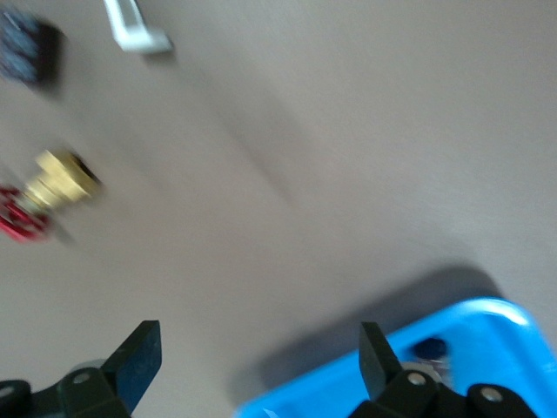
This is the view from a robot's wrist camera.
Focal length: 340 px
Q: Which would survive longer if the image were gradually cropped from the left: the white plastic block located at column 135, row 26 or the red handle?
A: the white plastic block
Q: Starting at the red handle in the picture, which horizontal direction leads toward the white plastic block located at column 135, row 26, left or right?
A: right
